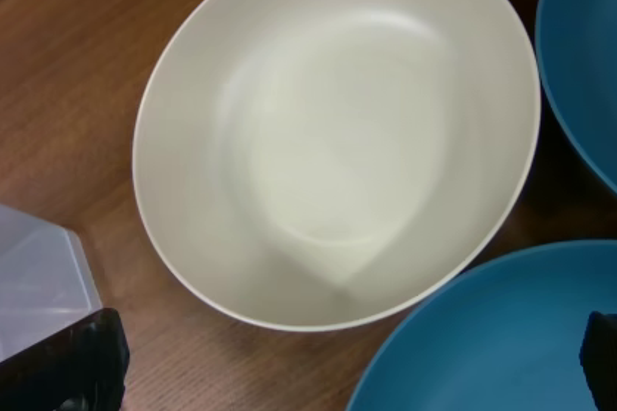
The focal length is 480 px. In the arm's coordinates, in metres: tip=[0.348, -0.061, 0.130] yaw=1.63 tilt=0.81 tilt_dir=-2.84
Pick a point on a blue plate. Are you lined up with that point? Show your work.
Blue plate: at (477, 364)
Spot straight below the gripper: (431, 334)
Error right in the image ≈ 0.016 m
Error up in the image ≈ -0.013 m
Image right, in the arm's axes = (cos(yaw), sin(yaw)) = (cos(1.63), sin(1.63)) = (-0.059, 0.998)
Image up, in the arm's axes = (-sin(yaw), cos(yaw)) = (-0.998, -0.059)
Move = error right × image right + error up × image up = 0.016 × (-0.059, 0.998) + (-0.013) × (-0.998, -0.059) = (0.012, 0.017) m
New position = tip + move = (0.348, -0.061) + (0.012, 0.017) = (0.360, -0.044) m
Length of the move = √(0.012² + 0.017²) = 0.021 m
Lined up (within 0.02 m)? 0.021 ≥ 0.02, so no
